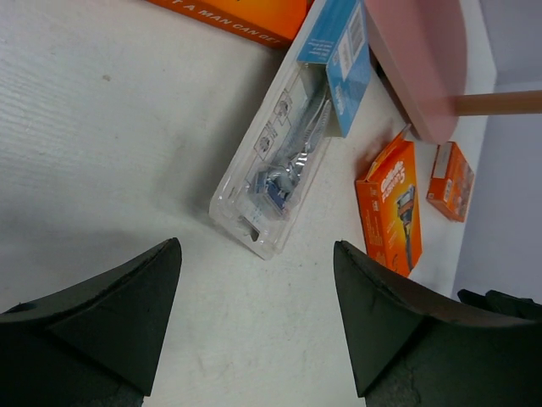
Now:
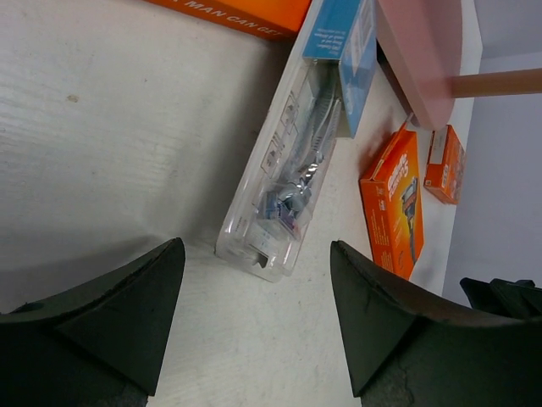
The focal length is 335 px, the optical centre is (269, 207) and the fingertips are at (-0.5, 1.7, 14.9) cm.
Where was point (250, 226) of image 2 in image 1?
[242, 198]
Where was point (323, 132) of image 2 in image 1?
[313, 126]
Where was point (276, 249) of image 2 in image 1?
[267, 227]
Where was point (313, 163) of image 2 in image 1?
[303, 152]
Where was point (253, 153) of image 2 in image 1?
[247, 134]
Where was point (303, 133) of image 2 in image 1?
[297, 127]
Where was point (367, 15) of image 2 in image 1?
[357, 30]
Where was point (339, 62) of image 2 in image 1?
[326, 66]
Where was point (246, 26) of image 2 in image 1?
[249, 34]
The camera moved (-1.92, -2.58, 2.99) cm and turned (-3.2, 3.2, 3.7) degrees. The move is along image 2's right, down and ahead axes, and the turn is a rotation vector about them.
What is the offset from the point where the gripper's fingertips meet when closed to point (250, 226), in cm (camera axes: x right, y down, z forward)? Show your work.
In image 1: (242, 198)
Lens distortion: small
Corrected for the turn = (242, 198) rotated by (3.2, -3.2, -3.7) degrees = (222, 182)
Disparity in y = 182 - 226 = -44 px
Pixels from centre = 182 - 207 = -25 px
Depth = (focal length * move down - pixels from centre * move ahead) / disparity = (335 * (-2.58) - (-25) * 2.99) / (-44) = (-864.3 - (-74.75)) / (-44) = -789.55 / (-44) = 17.9 cm
Right of the camera = (x - centre x) * depth / focal length = (250 - 269) * 17.9 / 335 = -1.0 cm
Down from the camera = (y - centre y) * depth / focal length = (226 - 207) * 17.9 / 335 = 1.0 cm
Offset = (right, down, depth) - fingertips = (-1.0, 1.0, 17.9) - (-0.5, 1.7, 14.9) = (-0.5, -0.7, 3.0) cm
Between the fingers? no
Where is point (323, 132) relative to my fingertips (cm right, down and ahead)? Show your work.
In image 1: (313, 126)
Lens distortion: small
Corrected for the turn = (313, 126) rotated by (3.2, -3.2, -3.7) degrees = (289, 104)
Disparity in x = 289 - 323 = -34 px
Pixels from centre = 289 - 269 = 20 px
Depth = (focal length * move right - pixels from centre * move ahead) / disparity = (335 * (-1.92) - 20 * 2.99) / (-34) = (-643.2 - 59.8) / (-34) = -703 / (-34) = 20.7 cm
Right of the camera = (x - centre x) * depth / focal length = (323 - 269) * 20.7 / 335 = 3.3 cm
Down from the camera = (y - centre y) * depth / focal length = (132 - 207) * 20.7 / 335 = -4.6 cm
Offset = (right, down, depth) - fingertips = (3.3, -4.6, 20.7) - (-0.5, 1.7, 14.9) = (3.8, -6.3, 5.8) cm
Between the fingers? no
